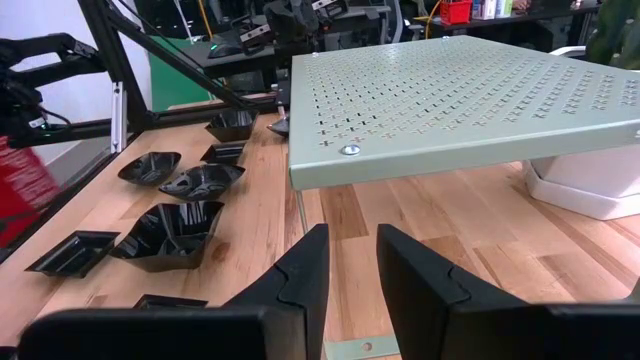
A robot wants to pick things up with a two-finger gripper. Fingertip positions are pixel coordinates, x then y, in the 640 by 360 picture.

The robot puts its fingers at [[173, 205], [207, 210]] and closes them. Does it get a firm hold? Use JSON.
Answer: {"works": false, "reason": "finger_hits_object"}

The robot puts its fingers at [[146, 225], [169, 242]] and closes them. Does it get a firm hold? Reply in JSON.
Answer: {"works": true}

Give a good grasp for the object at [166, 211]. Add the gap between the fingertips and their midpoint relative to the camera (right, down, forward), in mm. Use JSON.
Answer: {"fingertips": [[184, 240], [248, 218]], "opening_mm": 69, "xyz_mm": [-117, 53, 350]}

